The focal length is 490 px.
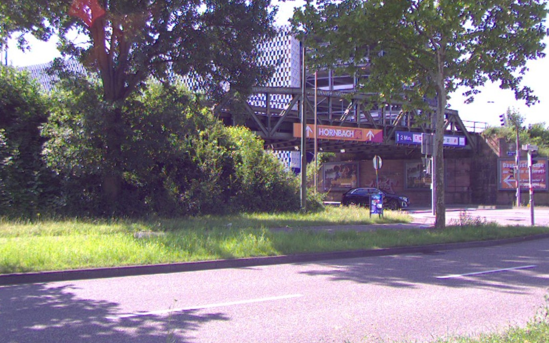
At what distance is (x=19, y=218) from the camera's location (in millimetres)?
17886

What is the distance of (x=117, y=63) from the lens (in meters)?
20.5

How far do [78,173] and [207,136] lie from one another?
727 cm

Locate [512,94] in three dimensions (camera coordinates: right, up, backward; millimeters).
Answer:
(8865, 2781, -19386)

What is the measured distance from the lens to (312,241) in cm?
1208

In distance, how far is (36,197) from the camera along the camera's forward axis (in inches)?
771

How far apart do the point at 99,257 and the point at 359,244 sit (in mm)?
6331

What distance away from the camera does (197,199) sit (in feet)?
73.3

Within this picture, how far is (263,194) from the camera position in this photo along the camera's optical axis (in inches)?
982

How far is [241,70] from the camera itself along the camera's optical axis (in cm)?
2078

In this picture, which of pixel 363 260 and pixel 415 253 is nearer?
pixel 363 260

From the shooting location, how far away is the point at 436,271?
9.24 metres

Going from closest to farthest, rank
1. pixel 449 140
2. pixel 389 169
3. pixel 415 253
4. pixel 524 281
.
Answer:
pixel 524 281 < pixel 415 253 < pixel 449 140 < pixel 389 169

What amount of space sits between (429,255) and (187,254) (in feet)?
18.4

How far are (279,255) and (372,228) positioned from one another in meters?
6.73

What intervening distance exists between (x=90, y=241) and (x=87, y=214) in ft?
33.0

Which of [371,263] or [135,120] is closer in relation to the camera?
[371,263]

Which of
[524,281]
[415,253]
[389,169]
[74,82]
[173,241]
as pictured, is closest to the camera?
[524,281]

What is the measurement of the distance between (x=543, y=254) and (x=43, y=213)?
55.2ft

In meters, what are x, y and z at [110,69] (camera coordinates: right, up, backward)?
(-7.13, 4.27, -20.89)

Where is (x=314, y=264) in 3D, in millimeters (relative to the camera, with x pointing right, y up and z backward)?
(794, -1818, -10136)

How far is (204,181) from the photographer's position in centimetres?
2290

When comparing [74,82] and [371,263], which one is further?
[74,82]
